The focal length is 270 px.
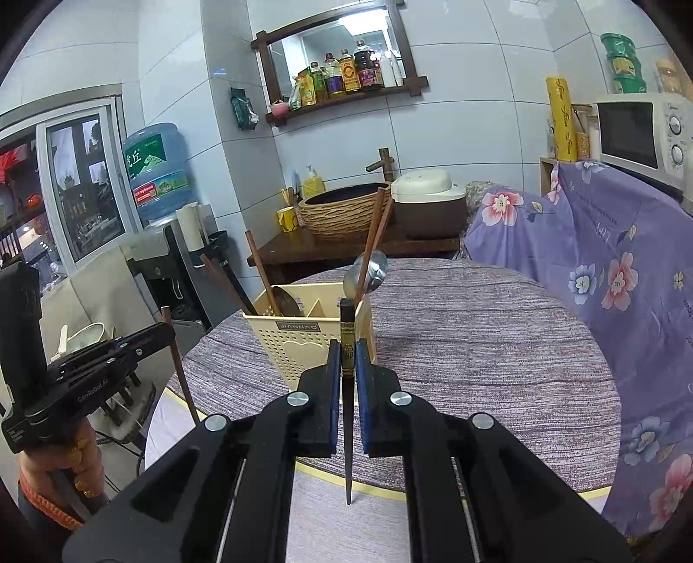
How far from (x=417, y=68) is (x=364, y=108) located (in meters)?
0.32

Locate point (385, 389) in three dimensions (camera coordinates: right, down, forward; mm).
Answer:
(13, 37, 84)

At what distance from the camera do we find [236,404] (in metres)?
0.36

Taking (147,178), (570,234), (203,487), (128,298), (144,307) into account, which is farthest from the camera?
(144,307)

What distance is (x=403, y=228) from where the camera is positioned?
0.82 metres

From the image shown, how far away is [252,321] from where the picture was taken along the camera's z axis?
29.5 cm

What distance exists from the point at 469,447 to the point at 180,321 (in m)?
1.22

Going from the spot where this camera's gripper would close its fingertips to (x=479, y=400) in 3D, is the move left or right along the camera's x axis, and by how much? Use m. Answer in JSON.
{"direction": "right", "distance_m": 0.166}

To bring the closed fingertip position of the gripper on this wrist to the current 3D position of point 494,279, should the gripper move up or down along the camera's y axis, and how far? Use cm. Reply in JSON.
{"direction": "up", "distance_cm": 3.6}

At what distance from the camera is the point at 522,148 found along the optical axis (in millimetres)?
908

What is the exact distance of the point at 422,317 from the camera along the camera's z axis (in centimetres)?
46.3

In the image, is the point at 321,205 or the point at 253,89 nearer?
the point at 321,205

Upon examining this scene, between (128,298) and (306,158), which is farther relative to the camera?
(306,158)

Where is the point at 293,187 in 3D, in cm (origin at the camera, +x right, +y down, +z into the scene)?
(-26.8, -45.3, 123.9)

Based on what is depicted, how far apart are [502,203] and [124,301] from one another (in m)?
1.48

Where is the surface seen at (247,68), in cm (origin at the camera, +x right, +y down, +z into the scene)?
(-48.7, -102.8, 92.4)

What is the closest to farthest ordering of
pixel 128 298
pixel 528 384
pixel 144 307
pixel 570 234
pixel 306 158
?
pixel 528 384 → pixel 570 234 → pixel 128 298 → pixel 144 307 → pixel 306 158

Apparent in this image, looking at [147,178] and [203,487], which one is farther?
[147,178]

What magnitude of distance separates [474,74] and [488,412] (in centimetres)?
124.7

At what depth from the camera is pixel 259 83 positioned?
1.03m

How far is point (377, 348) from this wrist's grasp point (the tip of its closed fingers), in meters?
0.30

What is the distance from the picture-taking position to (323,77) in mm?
927

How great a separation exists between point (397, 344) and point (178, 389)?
16.44 inches

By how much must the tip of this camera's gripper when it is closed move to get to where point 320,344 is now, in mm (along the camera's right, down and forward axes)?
(-30, 34, 152)

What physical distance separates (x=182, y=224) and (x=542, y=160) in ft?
4.98

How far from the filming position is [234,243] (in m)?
1.07

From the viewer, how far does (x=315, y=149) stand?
117.6 cm
